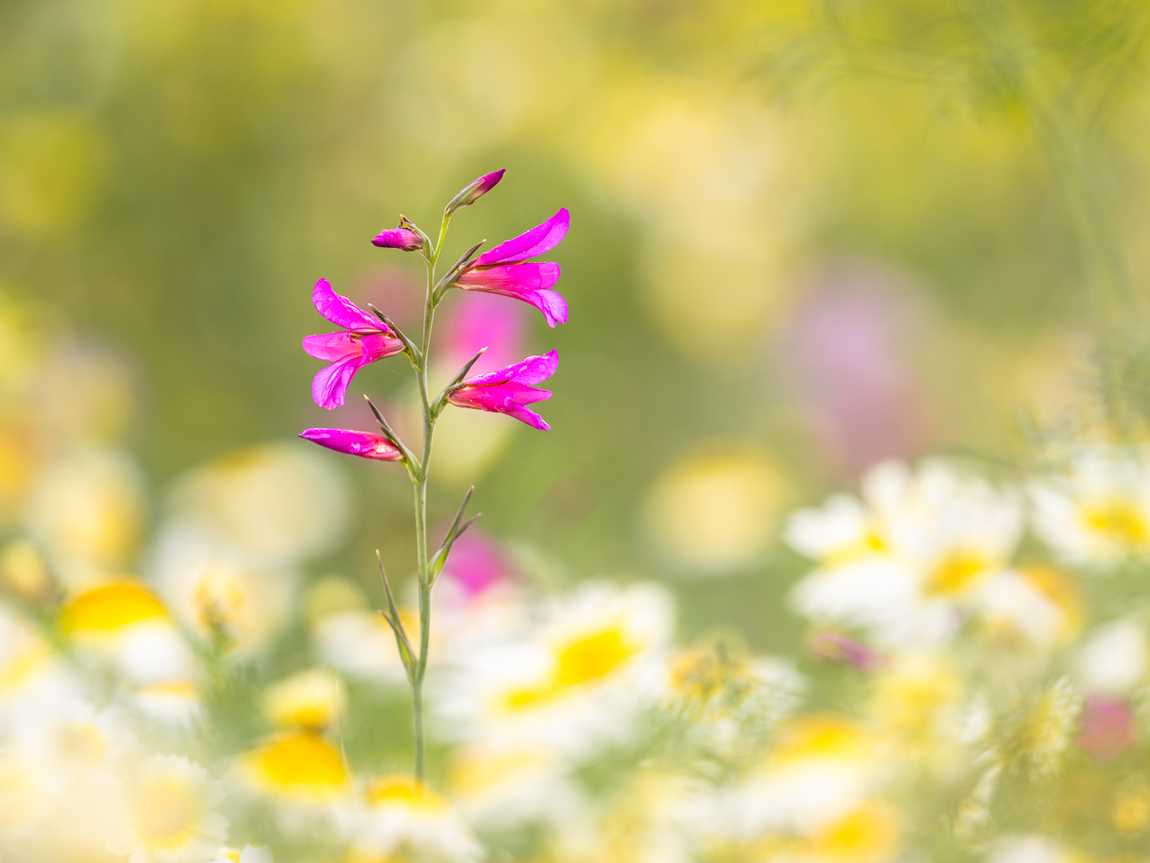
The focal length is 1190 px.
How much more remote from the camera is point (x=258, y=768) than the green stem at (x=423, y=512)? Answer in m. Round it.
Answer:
0.18 meters.
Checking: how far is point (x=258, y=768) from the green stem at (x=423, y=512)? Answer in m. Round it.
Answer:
0.24 meters.
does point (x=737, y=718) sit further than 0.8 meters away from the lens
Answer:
No.
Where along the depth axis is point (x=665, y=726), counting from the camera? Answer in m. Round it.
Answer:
0.57 meters.
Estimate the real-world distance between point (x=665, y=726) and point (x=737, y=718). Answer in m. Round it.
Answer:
0.04 meters.
